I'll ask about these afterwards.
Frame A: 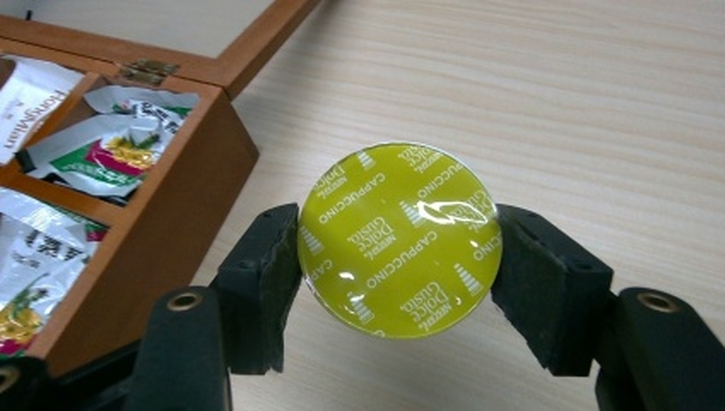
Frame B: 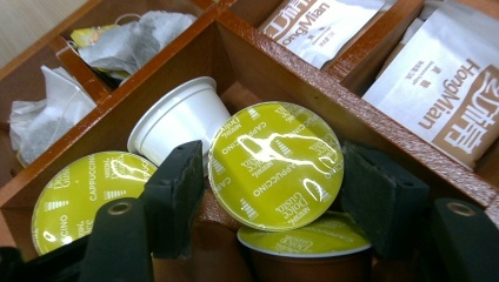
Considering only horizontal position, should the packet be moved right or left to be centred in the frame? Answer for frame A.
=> right
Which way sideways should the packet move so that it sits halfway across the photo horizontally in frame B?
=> left
